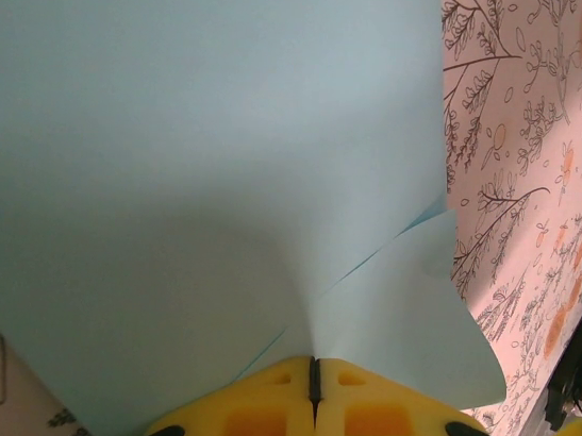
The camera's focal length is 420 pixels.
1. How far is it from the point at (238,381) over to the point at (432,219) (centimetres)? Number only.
7.0
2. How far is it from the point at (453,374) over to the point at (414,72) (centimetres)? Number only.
8.9
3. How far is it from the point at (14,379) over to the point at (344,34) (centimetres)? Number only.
7.6
